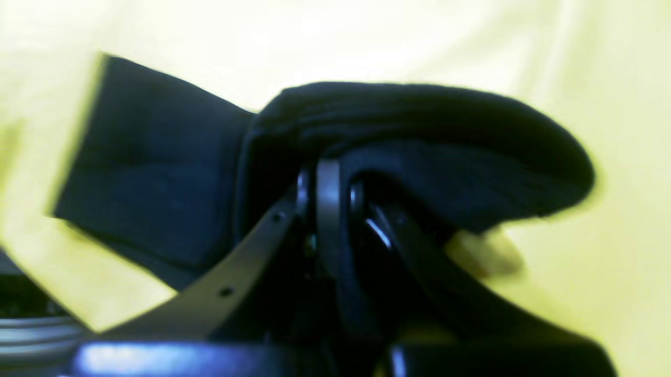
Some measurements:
The surface at (607, 120) — depth? Answer in a sentence. Answer: The camera is 24.6 centimetres from the surface at (607, 120).
What's the depth of the surface at (240, 36) in this frame? Answer in a sentence. Answer: The camera is 31.4 centimetres from the surface at (240, 36).
Can you tell how far the surface at (115, 47) is from the camera? Answer in a sentence. Answer: It's roughly 33.4 centimetres from the lens.
What is the depth value of the surface at (609, 345)? Tell me briefly. Answer: About 20.7 centimetres from the camera.
In three-dimensional space, how far apart are the surface at (339, 51) and the surface at (294, 43)? Tell me briefly. Answer: Estimated: 5.1 centimetres.
what depth is the surface at (339, 51) at
Answer in a sentence. Answer: I'd say 29.4 centimetres.
What is the depth value of the surface at (294, 43)? Tell me briefly. Answer: Maybe 30.4 centimetres.
